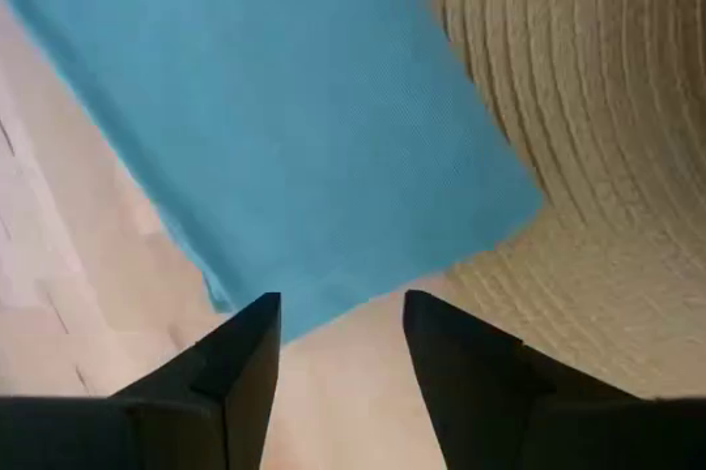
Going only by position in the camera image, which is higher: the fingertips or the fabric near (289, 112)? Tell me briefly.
In the camera image, the fabric near (289, 112) appears higher than the fingertips.
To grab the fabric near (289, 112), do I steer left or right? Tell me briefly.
The fabric near (289, 112) lies to the gripper's left.
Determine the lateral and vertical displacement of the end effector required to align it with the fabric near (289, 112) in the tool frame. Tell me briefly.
The gripper should go 1.7 centimetres left and 4.7 centimetres up.
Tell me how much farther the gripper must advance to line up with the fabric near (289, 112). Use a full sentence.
For the fingertips to be even with the fabric near (289, 112), the arm must advance 5.5 centimetres.
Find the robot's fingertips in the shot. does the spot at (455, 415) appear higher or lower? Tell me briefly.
In the shot, the spot at (455, 415) appears lower than the robot's fingertips.
